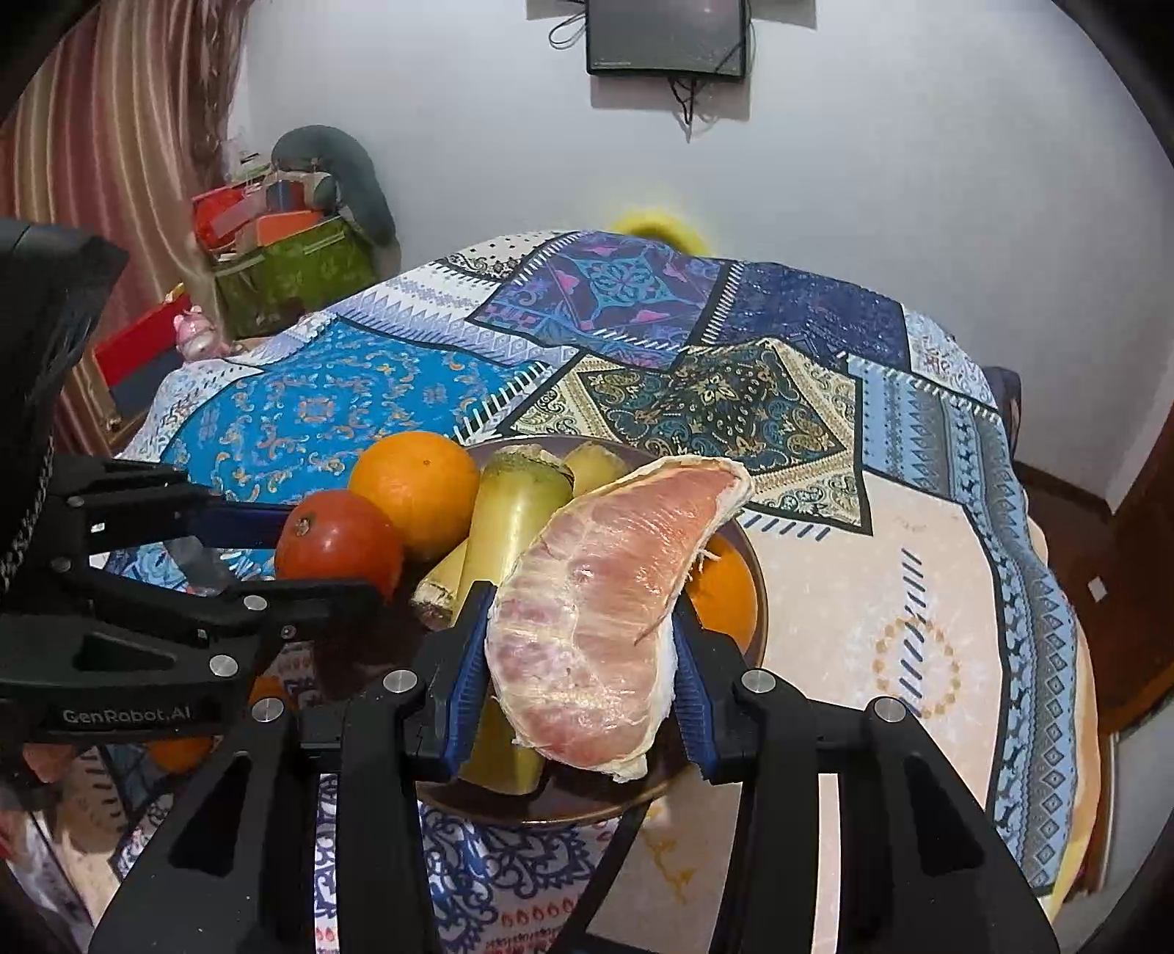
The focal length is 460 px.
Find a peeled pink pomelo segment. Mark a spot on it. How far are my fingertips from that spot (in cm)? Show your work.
Where the fingertips would meet: at (577, 612), depth ~ 12.9 cm
Peeled pink pomelo segment: at (580, 654), depth ~ 8.7 cm
Forward = object depth - fingertip depth = 8.7 - 12.9 = -4.2 cm
Right of the fingertips ~ 0.0 cm
Down from the fingertips ~ -0.3 cm
Straight-line distance = sqrt(forward**2 + right**2 + down**2) = sqrt((-4.2)**2 + 0.0**2 + (-0.3)**2) = 4.2 cm
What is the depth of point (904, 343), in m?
0.341
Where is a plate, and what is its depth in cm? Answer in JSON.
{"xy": [572, 796], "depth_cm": 12.1}
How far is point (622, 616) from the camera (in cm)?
9.3
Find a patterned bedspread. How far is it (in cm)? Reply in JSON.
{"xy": [886, 518], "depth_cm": 22.3}
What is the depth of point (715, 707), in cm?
6.7
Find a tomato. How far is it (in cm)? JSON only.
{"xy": [336, 534], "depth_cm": 13.6}
